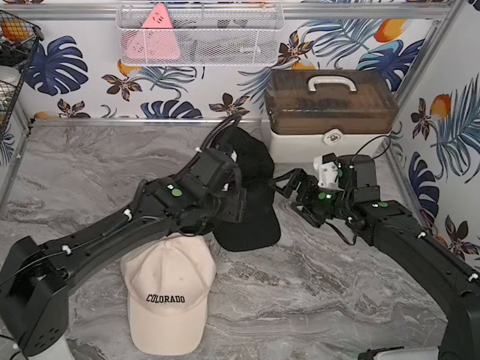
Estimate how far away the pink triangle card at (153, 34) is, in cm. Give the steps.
Actual size ≈ 11.6 cm
Edge pixels: (153, 9), (153, 59)
Size in the image = 59 − 9 = 50 px
Focal length ≈ 380 px
Distance from the camera = focal length × actual size ÷ size in the image = 380 × 11.6 ÷ 50 = 88.2 cm
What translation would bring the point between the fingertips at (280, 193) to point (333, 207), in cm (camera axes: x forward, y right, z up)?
-13.5, 7.1, -1.5
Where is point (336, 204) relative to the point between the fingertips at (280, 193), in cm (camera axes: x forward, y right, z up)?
-14.4, 7.3, -0.8
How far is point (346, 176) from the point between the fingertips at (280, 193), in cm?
19.8
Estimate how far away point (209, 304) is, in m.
0.865
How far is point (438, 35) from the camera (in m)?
0.984
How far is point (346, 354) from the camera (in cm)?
80.8
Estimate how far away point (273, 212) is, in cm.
102.3
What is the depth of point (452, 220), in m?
0.959
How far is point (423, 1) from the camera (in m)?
0.948
